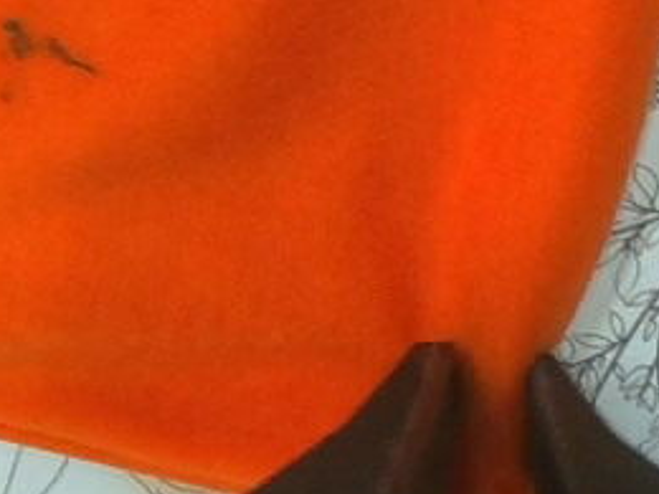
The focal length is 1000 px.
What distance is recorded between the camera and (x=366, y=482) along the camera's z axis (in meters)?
0.093

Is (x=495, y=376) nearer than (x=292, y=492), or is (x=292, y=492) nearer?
(x=292, y=492)

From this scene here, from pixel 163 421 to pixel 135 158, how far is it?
0.040m

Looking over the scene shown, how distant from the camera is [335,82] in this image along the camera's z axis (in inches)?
5.64

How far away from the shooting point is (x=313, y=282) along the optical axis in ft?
0.481

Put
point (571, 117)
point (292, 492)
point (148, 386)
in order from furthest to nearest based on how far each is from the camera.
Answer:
point (148, 386) → point (571, 117) → point (292, 492)

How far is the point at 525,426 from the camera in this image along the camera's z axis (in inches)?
5.48

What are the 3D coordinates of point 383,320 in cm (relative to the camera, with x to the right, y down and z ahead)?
(0.8, 1.1, 14.6)

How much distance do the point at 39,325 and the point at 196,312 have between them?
0.078 feet

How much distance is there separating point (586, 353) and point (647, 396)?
1.1cm

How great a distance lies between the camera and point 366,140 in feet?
0.472

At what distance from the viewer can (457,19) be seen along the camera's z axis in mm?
139

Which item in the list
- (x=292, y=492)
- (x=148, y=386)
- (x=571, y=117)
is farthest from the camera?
(x=148, y=386)

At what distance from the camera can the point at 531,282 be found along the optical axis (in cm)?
14.0

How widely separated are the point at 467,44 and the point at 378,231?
0.030 meters

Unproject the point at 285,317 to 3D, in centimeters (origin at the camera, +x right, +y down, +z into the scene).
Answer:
(-0.6, 1.0, 14.8)

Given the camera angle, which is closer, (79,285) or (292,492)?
(292,492)

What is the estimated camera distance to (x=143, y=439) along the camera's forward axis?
15.8cm

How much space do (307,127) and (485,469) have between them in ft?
0.186

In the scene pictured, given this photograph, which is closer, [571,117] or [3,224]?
[571,117]

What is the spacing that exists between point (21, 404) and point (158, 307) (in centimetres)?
2.8

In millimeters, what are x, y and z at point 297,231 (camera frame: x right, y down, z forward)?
(-4, -2, 146)

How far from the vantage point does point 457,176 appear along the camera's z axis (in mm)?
141
